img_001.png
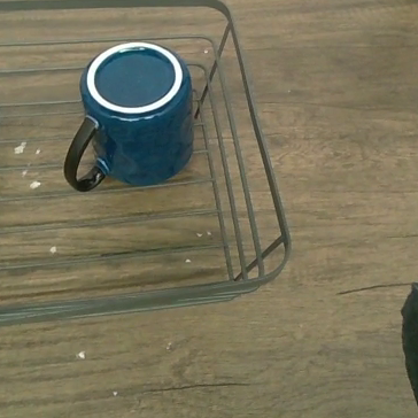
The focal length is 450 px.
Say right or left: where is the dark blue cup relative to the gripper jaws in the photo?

left

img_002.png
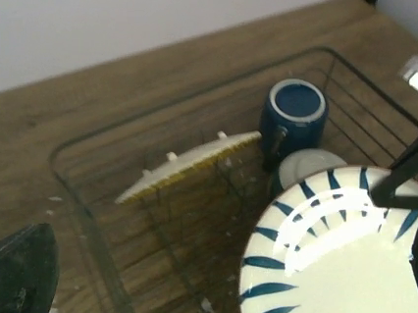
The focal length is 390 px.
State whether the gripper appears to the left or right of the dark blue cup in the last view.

left

